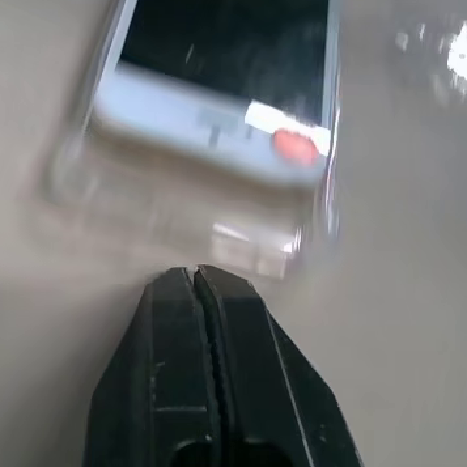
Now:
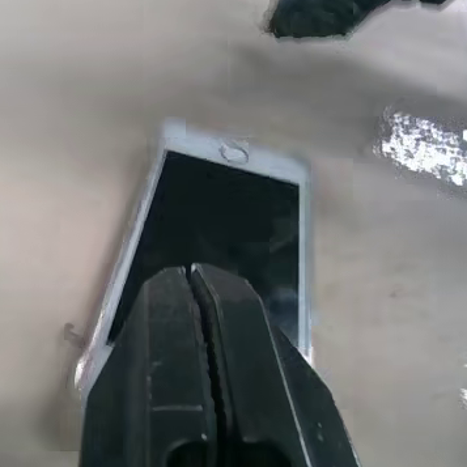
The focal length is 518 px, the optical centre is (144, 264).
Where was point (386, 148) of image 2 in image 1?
out of view
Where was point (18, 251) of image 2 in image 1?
out of view
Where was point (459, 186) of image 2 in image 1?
out of view
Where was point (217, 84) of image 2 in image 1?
out of view
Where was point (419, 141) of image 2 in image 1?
out of view
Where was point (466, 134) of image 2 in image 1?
out of view
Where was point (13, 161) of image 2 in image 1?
out of view
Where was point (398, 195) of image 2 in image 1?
out of view
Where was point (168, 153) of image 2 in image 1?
out of view
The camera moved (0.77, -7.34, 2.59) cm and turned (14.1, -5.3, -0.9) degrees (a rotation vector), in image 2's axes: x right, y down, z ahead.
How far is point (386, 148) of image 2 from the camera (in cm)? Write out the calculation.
In image 1: out of view, so can't triangulate
Depth ≈ 22.3 cm
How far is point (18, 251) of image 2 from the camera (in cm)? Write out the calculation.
In image 1: out of view, so can't triangulate
Depth ≈ 15.5 cm
